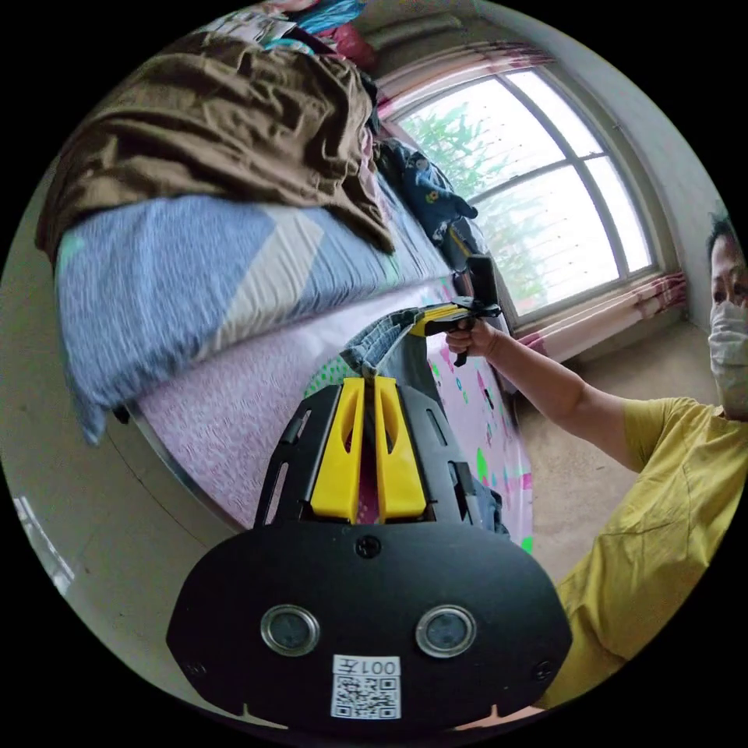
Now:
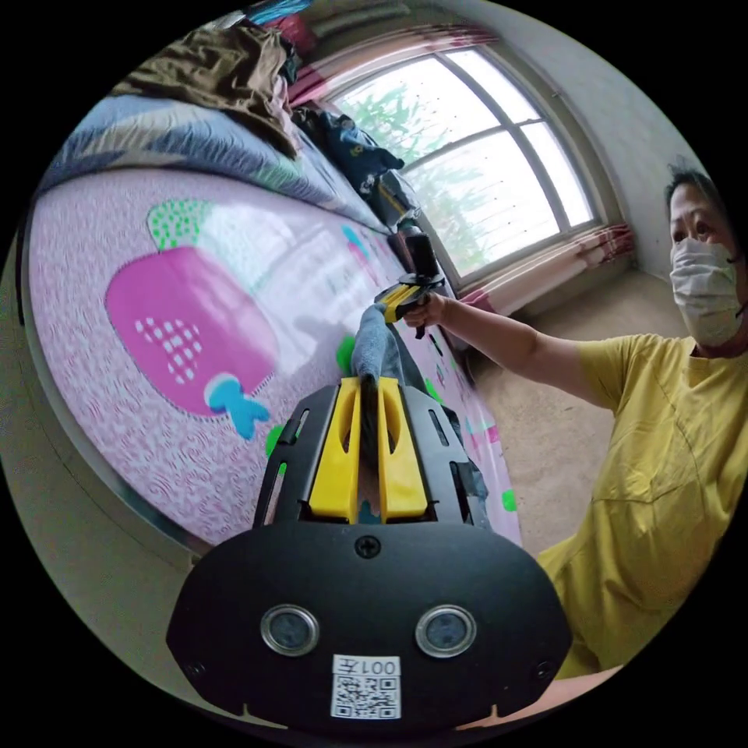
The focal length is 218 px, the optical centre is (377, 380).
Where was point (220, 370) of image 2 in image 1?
hidden
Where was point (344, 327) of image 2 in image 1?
hidden
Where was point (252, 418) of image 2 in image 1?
hidden
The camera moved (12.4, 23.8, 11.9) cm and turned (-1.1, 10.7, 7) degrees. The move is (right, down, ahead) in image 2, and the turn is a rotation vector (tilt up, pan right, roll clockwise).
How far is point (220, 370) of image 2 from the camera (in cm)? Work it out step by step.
Match in image 1: hidden, so can't triangulate
Depth ≈ 16.4 cm
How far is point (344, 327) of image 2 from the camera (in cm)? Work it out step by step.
Match in image 1: hidden, so can't triangulate
Depth ≈ 38.9 cm
